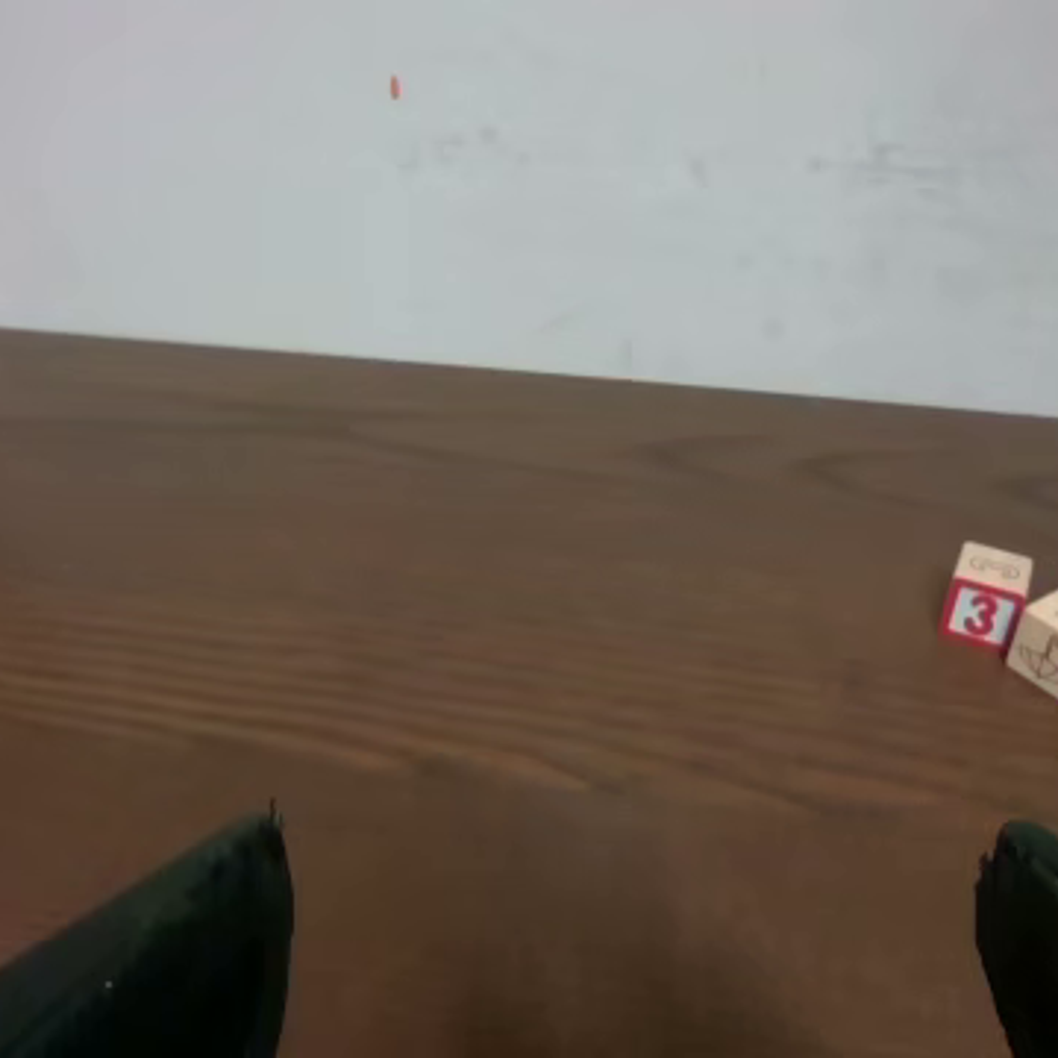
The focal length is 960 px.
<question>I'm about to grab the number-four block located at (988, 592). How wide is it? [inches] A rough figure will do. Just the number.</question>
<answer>1</answer>
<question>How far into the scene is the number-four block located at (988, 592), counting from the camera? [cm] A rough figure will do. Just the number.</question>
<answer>39</answer>
